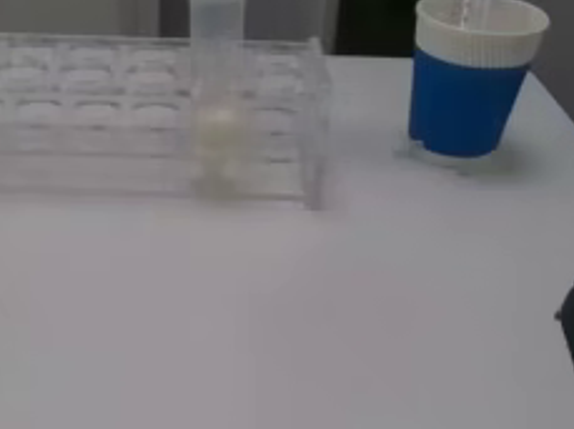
Could you estimate how far the blue-and-white paper cup is from the camera in centimetres? About 47.7 centimeters
What's the grasp width for the blue-and-white paper cup in centimetres? About 6.4 centimeters
